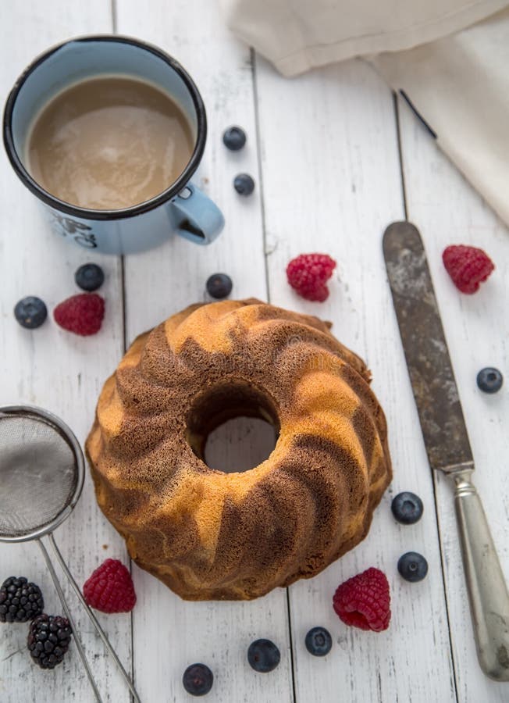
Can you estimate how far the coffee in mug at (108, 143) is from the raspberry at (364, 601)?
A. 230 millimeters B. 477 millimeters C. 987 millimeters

A

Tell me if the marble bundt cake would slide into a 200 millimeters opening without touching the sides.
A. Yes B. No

A

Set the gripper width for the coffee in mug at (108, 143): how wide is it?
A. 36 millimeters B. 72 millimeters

B

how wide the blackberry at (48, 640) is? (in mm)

18 millimeters

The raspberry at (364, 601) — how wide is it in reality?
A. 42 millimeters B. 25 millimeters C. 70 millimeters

B

